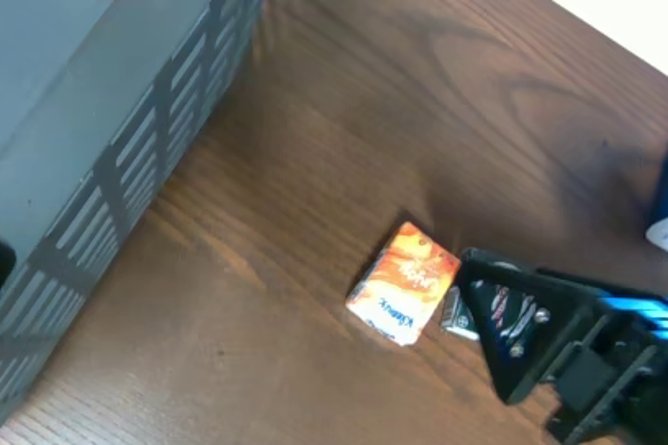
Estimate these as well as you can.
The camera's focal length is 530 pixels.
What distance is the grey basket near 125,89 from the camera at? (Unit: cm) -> 18.1 centimeters from the camera.
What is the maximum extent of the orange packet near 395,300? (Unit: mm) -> About 74 millimeters, I think.
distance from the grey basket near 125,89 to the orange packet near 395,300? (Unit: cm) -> It's about 24.1 centimeters.
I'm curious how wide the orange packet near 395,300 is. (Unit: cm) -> I'd put it at 5.1 centimeters.
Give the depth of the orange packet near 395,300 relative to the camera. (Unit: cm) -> About 36.8 centimeters.
